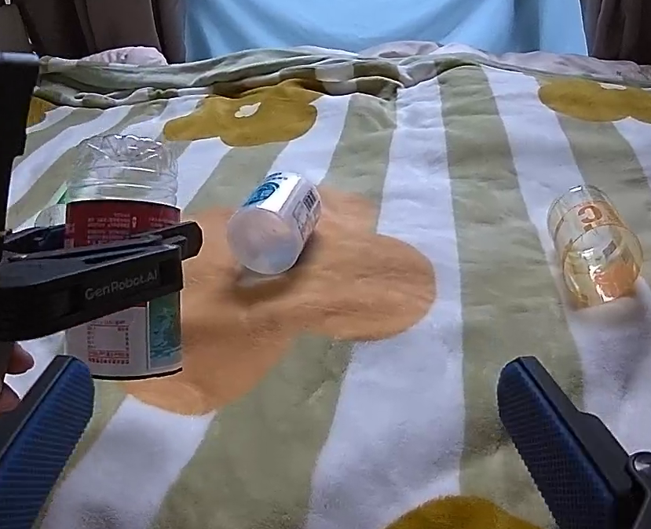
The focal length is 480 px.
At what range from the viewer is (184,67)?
34.39 inches

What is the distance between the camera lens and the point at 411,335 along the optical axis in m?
0.302

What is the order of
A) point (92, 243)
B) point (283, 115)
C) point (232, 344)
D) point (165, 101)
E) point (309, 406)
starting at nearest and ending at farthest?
point (92, 243), point (309, 406), point (232, 344), point (283, 115), point (165, 101)

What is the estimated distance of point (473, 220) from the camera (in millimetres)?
417

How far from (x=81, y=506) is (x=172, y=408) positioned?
0.279ft

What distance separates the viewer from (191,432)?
0.256 metres

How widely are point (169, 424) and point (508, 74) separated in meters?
0.669

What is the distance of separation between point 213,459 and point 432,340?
14.8cm

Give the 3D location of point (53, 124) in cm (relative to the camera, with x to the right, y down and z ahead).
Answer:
(-49.6, -25.1, 75.7)

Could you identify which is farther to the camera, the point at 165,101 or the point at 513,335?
the point at 165,101

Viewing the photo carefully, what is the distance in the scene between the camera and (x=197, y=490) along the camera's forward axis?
0.217 meters

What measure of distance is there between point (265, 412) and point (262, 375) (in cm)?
3.1

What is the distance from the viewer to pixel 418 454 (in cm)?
22.4

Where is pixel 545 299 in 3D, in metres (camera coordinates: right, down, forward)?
(0.155, 0.027, 0.315)

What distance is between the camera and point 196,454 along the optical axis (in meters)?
0.241

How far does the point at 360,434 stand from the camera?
0.240 metres

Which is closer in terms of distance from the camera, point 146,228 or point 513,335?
point 146,228

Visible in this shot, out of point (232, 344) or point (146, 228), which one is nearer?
point (146, 228)

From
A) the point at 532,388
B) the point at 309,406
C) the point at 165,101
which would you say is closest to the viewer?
the point at 532,388

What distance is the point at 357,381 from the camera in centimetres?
27.4

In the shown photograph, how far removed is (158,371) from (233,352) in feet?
0.293

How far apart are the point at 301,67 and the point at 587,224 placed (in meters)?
0.601

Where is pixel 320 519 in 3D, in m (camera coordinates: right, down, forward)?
(-0.001, 0.117, 0.199)
